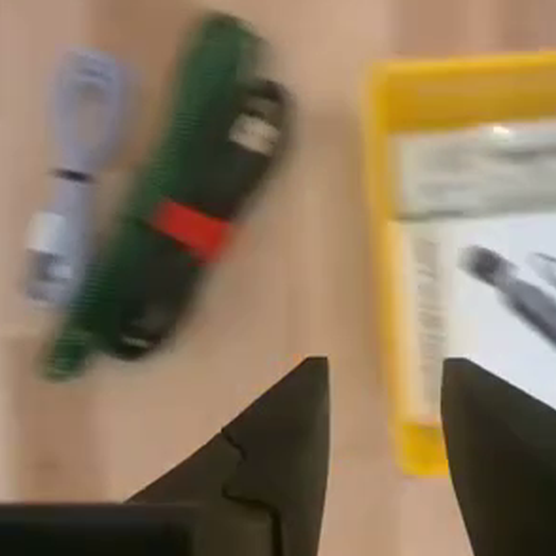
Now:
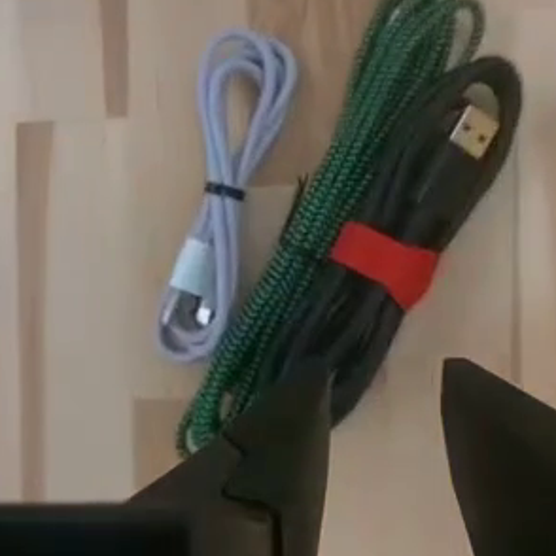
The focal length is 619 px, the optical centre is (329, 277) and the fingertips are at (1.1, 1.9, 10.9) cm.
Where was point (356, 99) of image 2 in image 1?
[178, 110]
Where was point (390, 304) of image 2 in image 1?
[200, 262]
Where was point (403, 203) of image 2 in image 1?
[208, 187]
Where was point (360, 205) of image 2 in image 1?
[177, 189]
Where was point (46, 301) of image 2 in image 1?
out of view
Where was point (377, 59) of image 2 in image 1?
[191, 79]
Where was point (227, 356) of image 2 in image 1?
[79, 302]
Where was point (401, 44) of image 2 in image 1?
[208, 68]
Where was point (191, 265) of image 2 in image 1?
[50, 233]
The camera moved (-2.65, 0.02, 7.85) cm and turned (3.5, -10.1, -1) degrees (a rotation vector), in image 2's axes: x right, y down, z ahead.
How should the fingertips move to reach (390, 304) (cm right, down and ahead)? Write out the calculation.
Same point in image 1: (200, 262)
Lens distortion: small
With the camera's turn undone = (200, 262) rotated by (-3.5, 10.1, 1) degrees = (311, 299)
Disparity in x = 311 - 390 = -79 px
Pixels from centre = 311 - 329 = -18 px
Depth = (focal length * move right - pixels from centre * move ahead) / disparity = (619 * (-2.65) - (-18) * 7.85) / (-79) = (-1640.35 - (-141.3)) / (-79) = -1499.05 / (-79) = 19.0 cm
Right of the camera = (x - centre x) * depth / focal length = (390 - 329) * 19.0 / 619 = 1.9 cm
Down from the camera = (y - centre y) * depth / focal length = (304 - 277) * 19.0 / 619 = 0.8 cm
From the fingertips = (right, down, depth) - fingertips = (1.9, 0.8, 19.0) - (1.1, 1.9, 10.9) = (0.8, -1.1, 8.1) cm
Is that point where the fingertips would close? no
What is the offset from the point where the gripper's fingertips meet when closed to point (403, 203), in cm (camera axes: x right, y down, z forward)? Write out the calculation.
Same point in image 1: (208, 187)
Lens distortion: small
With the camera's turn undone = (208, 187) rotated by (-3.5, 10.1, 1) degrees = (320, 226)
Disparity in x = 320 - 403 = -83 px
Pixels from centre = 320 - 329 = -9 px
Depth = (focal length * move right - pixels from centre * move ahead) / disparity = (619 * (-2.65) - (-9) * 7.85) / (-83) = (-1640.35 - (-70.65)) / (-83) = -1569.7 / (-83) = 18.9 cm
Right of the camera = (x - centre x) * depth / focal length = (403 - 329) * 18.9 / 619 = 2.3 cm
Down from the camera = (y - centre y) * depth / focal length = (203 - 277) * 18.9 / 619 = -2.3 cm
From the fingertips = (right, down, depth) - fingertips = (2.3, -2.3, 18.9) - (1.1, 1.9, 10.9) = (1.2, -4.2, 8.0) cm
Is that point where the fingertips would close? no
